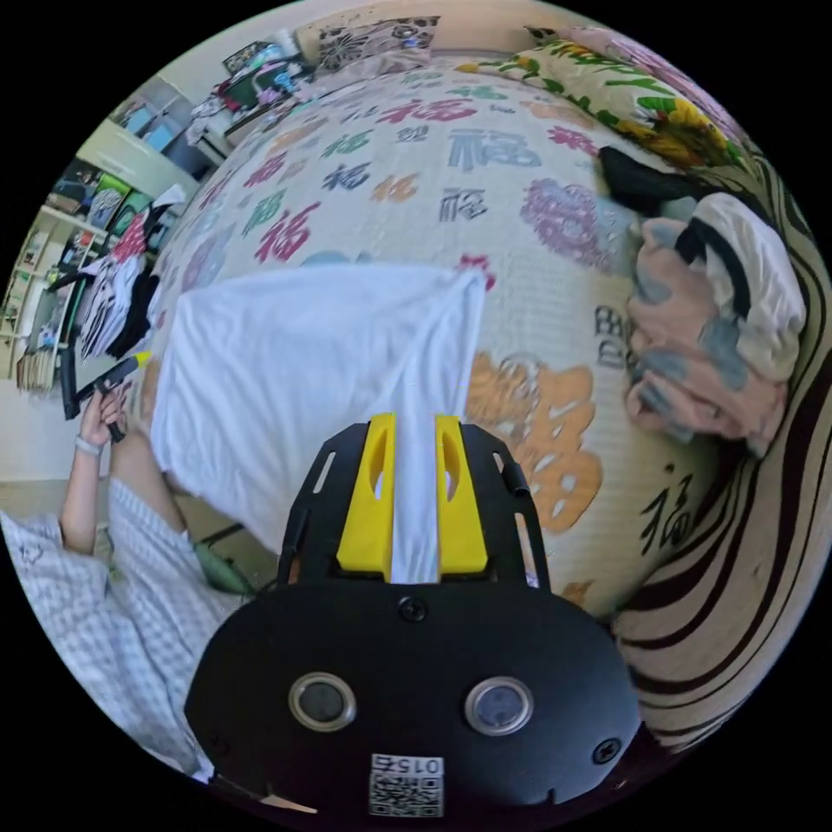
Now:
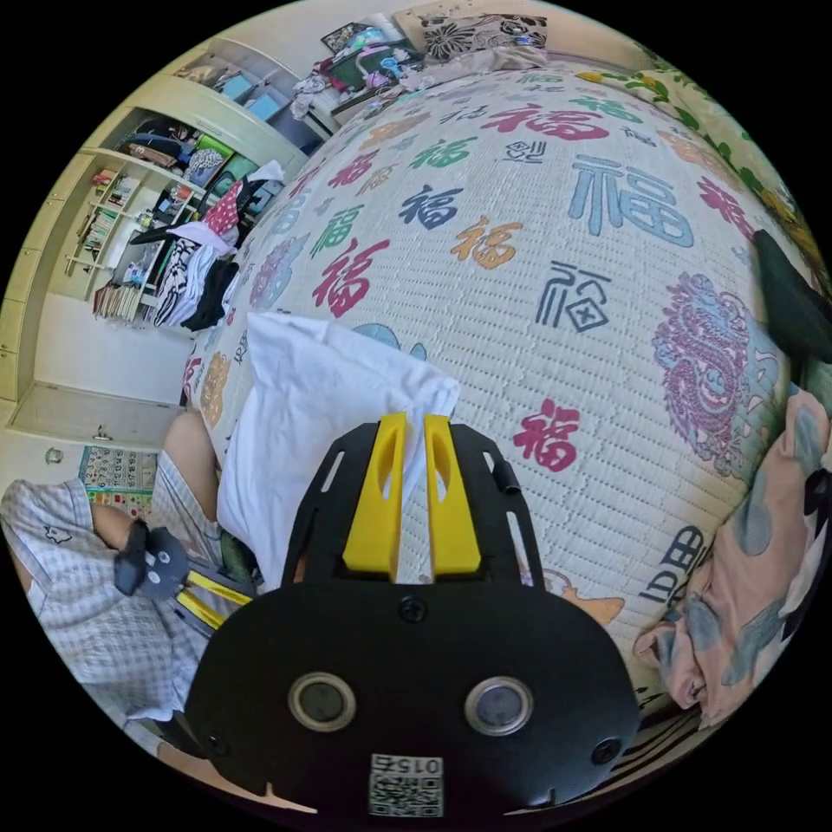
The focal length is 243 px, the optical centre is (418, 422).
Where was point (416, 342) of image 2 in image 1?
[359, 253]
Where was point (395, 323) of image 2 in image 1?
[339, 246]
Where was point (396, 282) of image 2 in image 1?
[333, 224]
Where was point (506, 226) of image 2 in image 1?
[407, 177]
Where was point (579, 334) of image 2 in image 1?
[470, 221]
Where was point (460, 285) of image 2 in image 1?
[383, 214]
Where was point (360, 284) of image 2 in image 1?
[301, 233]
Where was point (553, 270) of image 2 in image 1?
[445, 193]
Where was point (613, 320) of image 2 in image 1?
[490, 209]
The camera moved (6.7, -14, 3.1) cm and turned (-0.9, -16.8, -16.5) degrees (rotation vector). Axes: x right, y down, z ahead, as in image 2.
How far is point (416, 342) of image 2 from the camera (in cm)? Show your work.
Same point in image 1: (359, 253)
Lens distortion: too large to triangulate
Depth: about 22.0 cm
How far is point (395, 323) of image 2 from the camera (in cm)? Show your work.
Same point in image 1: (339, 246)
Lens distortion: too large to triangulate
Depth: about 23.2 cm
